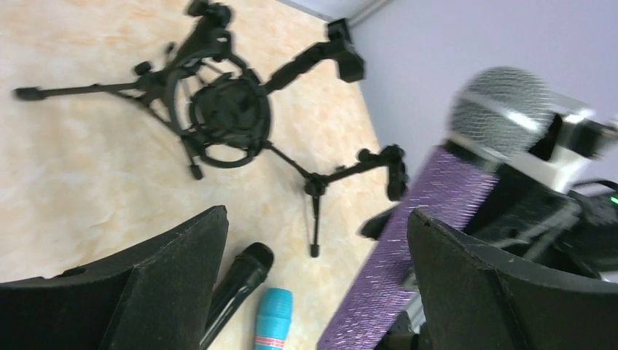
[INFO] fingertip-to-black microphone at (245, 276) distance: 273 mm.
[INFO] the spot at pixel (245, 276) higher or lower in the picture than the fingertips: Lower.
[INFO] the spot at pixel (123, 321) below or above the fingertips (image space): Below.
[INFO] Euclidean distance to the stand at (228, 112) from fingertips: 149 mm.
